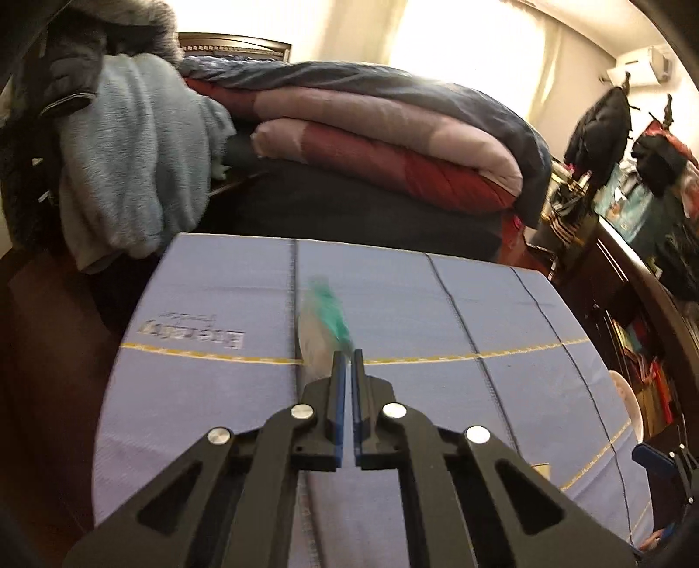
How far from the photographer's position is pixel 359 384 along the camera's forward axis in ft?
0.300

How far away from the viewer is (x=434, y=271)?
0.311m

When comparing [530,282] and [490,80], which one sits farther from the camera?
[490,80]

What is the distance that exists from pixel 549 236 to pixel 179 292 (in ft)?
7.267

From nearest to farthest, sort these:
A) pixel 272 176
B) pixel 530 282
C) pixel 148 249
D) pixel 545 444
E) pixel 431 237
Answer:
pixel 545 444 → pixel 148 249 → pixel 530 282 → pixel 431 237 → pixel 272 176

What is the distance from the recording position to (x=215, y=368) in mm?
165

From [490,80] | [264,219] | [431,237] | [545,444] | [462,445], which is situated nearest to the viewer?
[462,445]

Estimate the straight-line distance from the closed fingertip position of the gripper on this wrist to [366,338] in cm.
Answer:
8.7

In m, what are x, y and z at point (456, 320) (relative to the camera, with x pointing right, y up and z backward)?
(0.107, -0.030, -0.256)

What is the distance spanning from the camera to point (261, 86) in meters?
0.464

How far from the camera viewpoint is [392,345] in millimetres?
217

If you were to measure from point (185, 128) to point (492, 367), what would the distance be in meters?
0.543

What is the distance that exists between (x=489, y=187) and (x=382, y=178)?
19.3 cm

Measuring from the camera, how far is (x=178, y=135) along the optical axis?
315 mm

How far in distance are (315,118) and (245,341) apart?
1.534 feet

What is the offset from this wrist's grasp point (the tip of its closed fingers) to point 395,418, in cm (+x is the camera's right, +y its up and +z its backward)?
(1.4, -0.3, 5.8)

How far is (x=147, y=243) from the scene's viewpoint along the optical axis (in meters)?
0.290

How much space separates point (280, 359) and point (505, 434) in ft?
0.623

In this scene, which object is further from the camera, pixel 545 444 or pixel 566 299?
pixel 566 299

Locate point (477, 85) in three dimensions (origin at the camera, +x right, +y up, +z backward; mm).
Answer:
(1323, 2127, -1947)

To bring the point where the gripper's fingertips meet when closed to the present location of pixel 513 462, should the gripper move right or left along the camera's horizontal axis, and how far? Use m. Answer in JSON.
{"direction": "right", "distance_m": 0.043}

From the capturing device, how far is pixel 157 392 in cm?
13.8

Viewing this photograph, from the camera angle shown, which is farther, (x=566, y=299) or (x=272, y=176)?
(x=566, y=299)

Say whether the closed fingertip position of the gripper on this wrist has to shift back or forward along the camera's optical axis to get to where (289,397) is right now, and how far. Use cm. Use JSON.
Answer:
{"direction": "forward", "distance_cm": 3.5}

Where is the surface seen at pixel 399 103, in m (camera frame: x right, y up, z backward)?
(0.089, 0.337, -0.393)

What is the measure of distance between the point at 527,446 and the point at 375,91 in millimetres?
569

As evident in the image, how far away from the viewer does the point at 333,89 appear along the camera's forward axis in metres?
0.423
